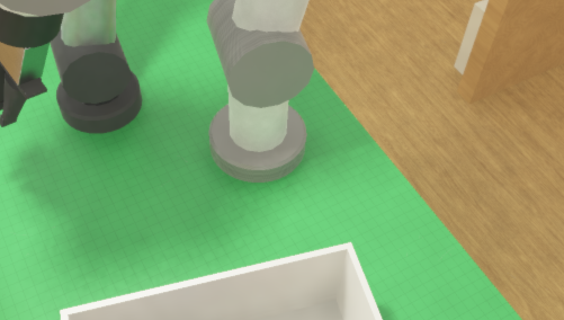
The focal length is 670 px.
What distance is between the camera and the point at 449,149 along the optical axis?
1.832 metres

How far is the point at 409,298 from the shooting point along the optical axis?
799 millimetres

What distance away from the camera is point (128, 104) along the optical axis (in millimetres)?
934

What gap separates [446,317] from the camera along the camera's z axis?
0.785 metres

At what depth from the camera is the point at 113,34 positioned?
2.835ft

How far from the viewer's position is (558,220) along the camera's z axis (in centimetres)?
169.7

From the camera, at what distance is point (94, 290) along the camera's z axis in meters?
0.791
